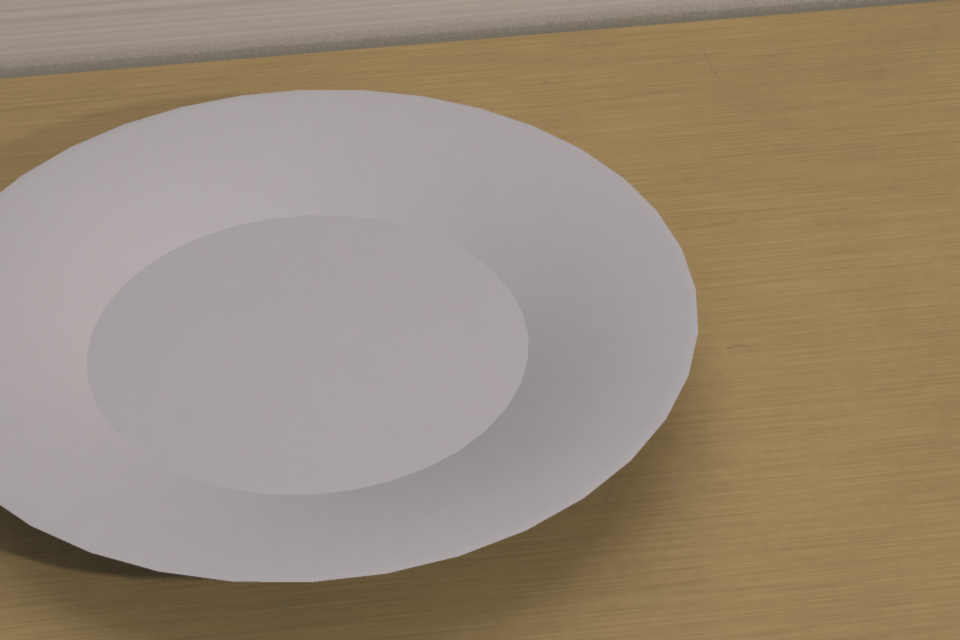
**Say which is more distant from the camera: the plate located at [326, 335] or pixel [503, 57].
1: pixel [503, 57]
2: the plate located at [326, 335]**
1

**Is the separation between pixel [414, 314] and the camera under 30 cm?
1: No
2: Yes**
1

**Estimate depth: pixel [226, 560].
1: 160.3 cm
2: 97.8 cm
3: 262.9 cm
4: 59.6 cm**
4

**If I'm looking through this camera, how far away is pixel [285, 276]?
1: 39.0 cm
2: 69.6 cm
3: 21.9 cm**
2

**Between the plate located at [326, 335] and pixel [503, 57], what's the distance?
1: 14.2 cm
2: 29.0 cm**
1

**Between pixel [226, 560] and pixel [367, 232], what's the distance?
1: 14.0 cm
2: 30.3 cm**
1

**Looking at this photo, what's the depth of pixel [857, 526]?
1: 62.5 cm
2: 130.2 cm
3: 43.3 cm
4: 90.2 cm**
1

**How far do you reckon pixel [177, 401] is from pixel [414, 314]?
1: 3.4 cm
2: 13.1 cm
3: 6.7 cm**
3

